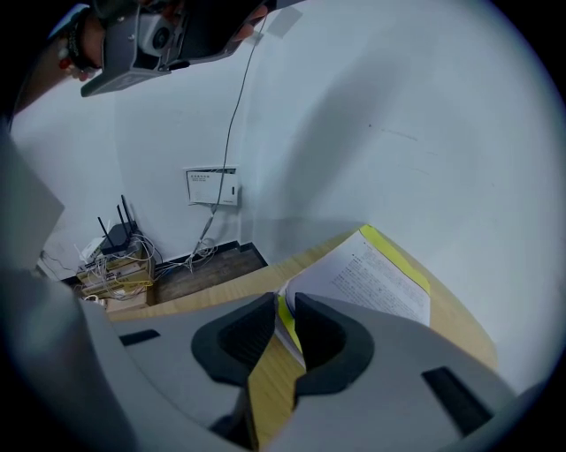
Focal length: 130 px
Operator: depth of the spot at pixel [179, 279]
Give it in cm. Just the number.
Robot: 81.7
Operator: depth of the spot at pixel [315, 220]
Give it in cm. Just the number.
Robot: 52.8
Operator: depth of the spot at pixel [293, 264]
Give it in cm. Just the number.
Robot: 18.2
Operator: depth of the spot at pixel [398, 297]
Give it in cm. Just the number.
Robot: 14.7
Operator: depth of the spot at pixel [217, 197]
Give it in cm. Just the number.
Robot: 74.0
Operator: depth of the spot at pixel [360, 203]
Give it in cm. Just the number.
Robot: 36.8
